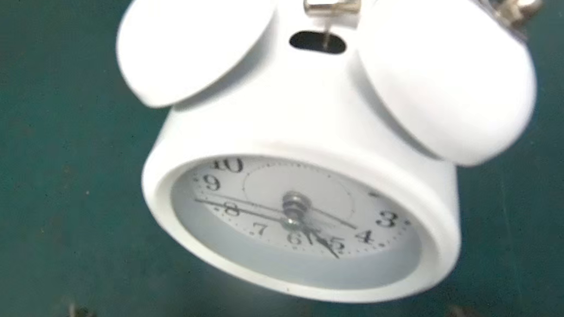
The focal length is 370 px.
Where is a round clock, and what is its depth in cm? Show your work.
Location: (334, 94)
Edges: (118, 33), (532, 105)
Apparent size = √((532 − 118)² + (105 − 33)²) = 420 px
Actual size ≈ 8.2 cm
Depth = focal length × actual size / apparent size = 370 × 8.2 / 420 = 7.2 cm
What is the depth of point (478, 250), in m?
0.144
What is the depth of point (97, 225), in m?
0.154
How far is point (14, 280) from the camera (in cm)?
14.3
